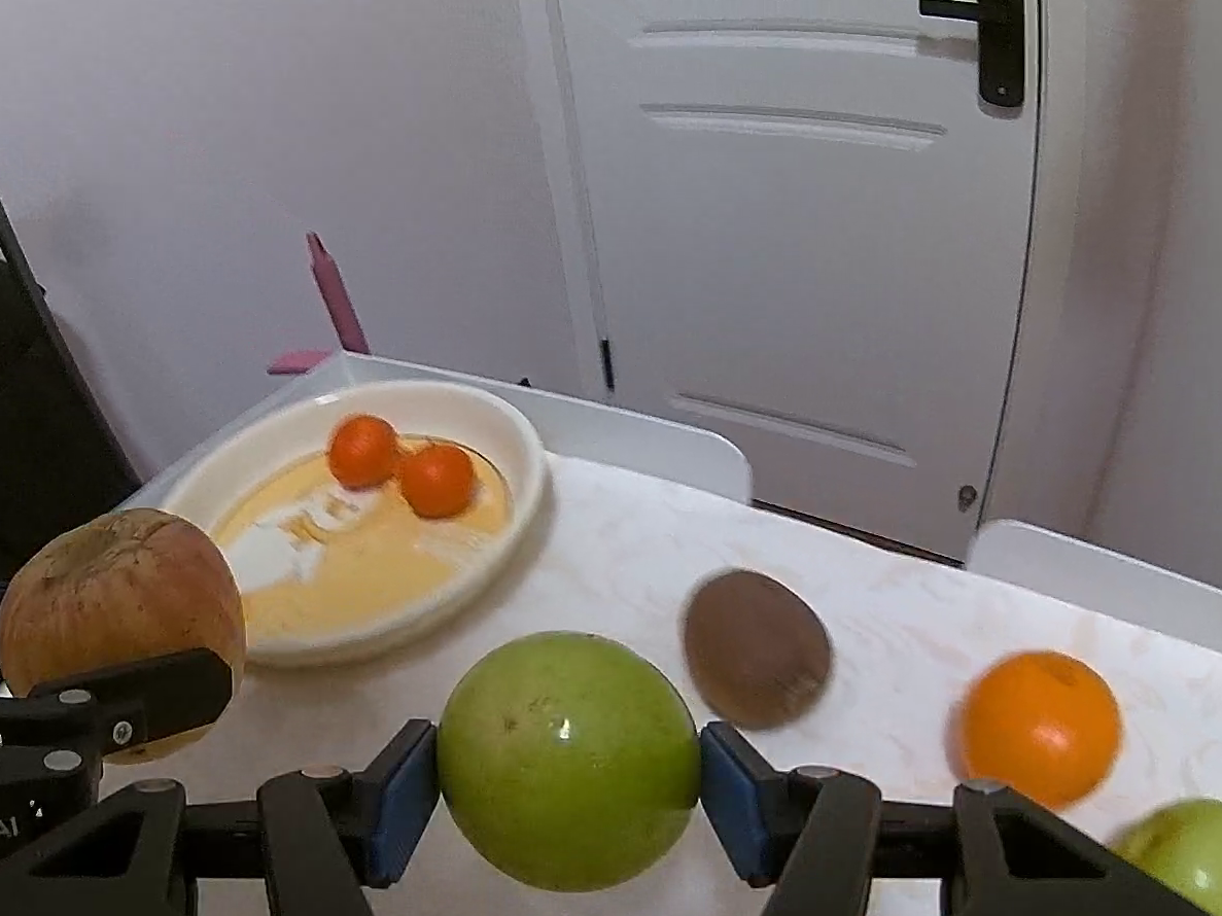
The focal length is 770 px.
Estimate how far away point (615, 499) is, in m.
0.371
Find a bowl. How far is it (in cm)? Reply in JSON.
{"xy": [338, 574], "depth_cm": 35.3}
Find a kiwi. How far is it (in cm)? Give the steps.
Location: (756, 648)
Edges: (703, 698), (801, 600)
Apparent size = sqrt((801 - 703)^2 + (698 - 600)^2) = 139 px
Actual size: about 4.9 cm
Distance = focal length * actual size / apparent size = 770 * 4.9 / 139 = 27.1 cm
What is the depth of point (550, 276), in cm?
137.4
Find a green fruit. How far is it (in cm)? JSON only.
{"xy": [566, 746], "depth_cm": 11.7}
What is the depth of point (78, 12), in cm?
54.0
